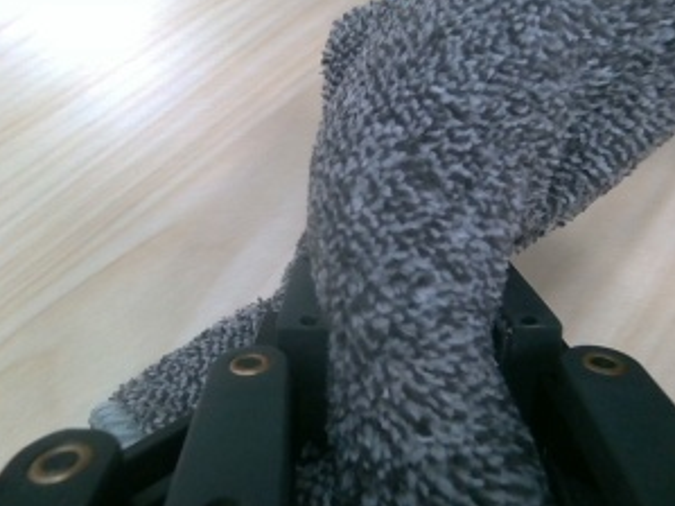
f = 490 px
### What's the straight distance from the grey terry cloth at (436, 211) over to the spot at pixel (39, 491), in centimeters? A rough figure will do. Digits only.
6

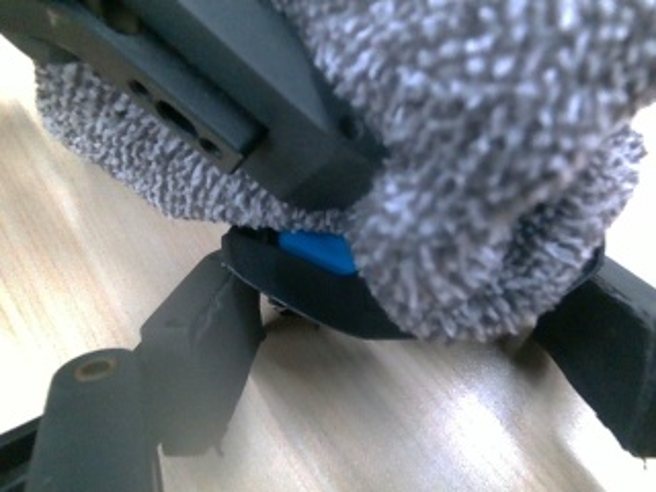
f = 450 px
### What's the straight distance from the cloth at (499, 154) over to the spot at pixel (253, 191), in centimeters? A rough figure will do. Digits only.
4

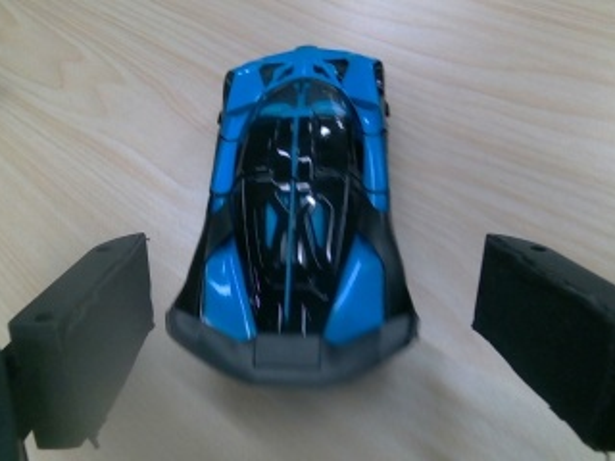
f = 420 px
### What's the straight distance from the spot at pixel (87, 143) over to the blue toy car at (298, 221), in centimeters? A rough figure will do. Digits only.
14

